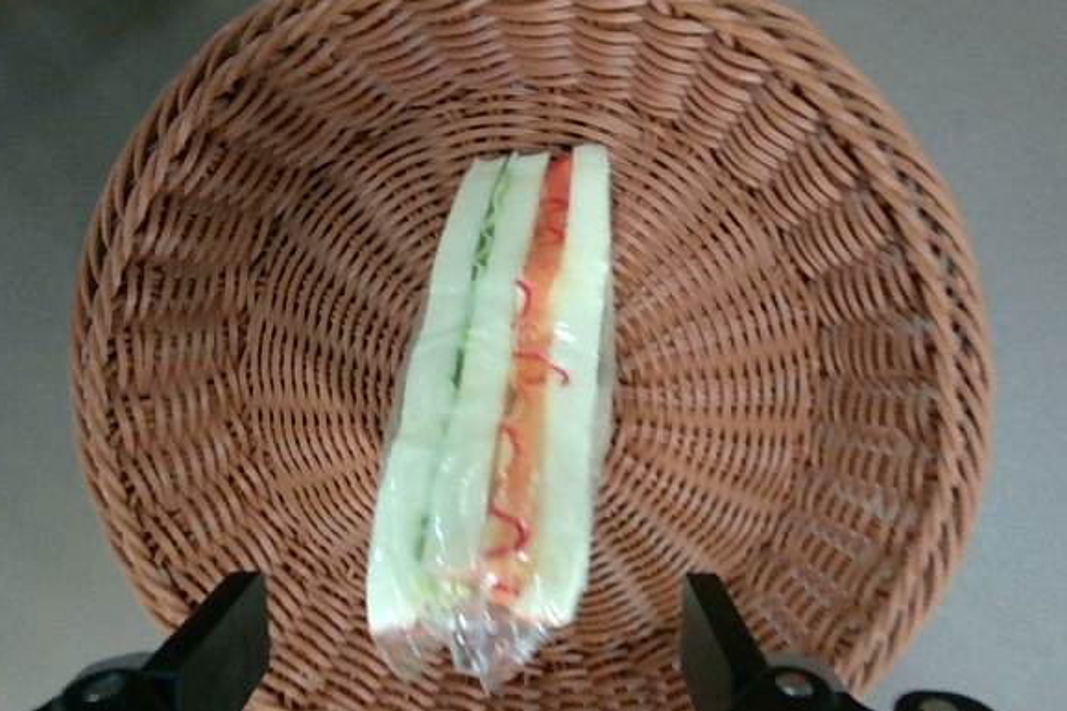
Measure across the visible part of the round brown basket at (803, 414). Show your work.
Physical size ~ 28.3 cm
Edge pixels: (74, 355), (986, 355)
Size in pixels = 986 - 74 = 912 px
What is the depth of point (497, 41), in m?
0.222
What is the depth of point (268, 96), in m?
0.222
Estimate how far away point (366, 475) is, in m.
0.279
